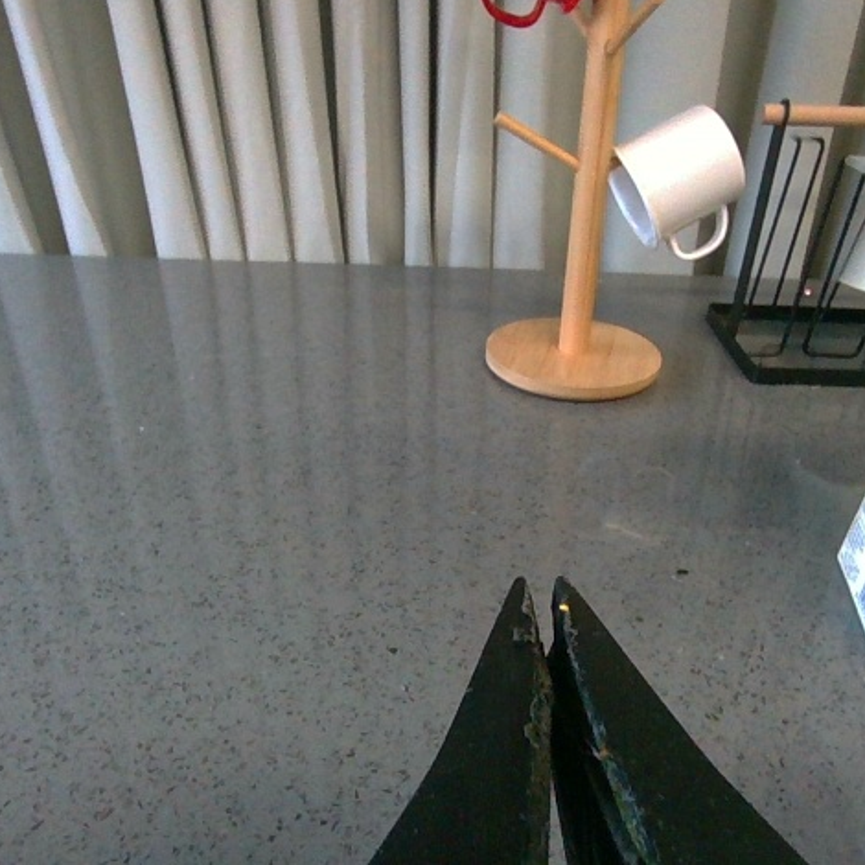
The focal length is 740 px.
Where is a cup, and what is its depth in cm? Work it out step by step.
Pixel: (678, 175)
Endpoints: (627, 218), (741, 159)
Size in the image = √((741 - 627)² + (218 - 159)²) = 128 px
Physical size ≈ 8.1 cm
Depth = focal length × physical size / size in the image = 740 × 8.1 / 128 = 46.8 cm
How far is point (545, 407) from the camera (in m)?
0.485
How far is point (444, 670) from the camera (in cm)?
28.6
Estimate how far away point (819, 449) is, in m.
0.451
